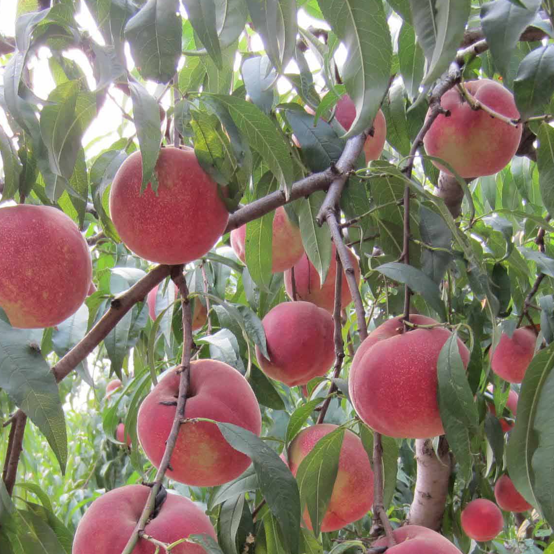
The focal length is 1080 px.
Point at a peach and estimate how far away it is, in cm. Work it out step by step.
Location: (117, 533)
Endpoints: (72, 553), (214, 531)
Size in pixels = sqrt((214 - 72)^2 + (553 - 531)^2) = 144 px
Real size: about 8.7 cm
Depth = focal length * real size / size in pixels = 1080 * 8.7 / 144 = 65.2 cm
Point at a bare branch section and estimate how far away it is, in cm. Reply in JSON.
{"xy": [165, 455], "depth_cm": 61.0}
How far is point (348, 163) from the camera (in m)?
0.73
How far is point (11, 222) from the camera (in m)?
0.67
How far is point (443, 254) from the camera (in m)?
0.77
